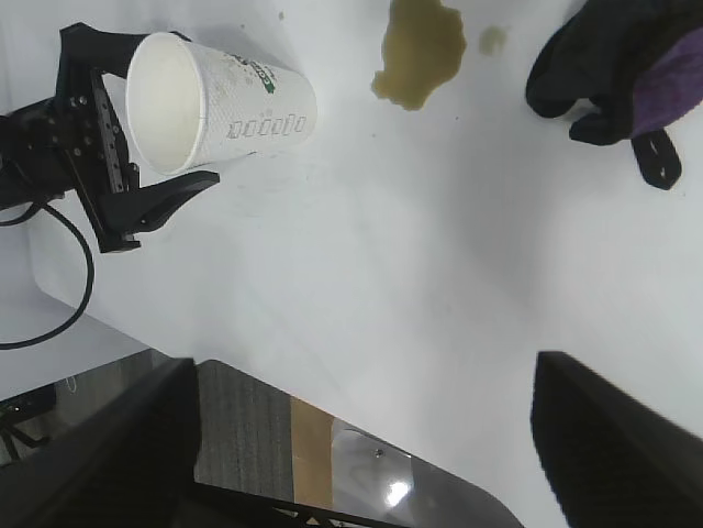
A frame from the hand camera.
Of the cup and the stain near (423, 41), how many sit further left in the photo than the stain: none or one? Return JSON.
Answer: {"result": "one"}
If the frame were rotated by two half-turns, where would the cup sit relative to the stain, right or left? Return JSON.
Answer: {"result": "left"}
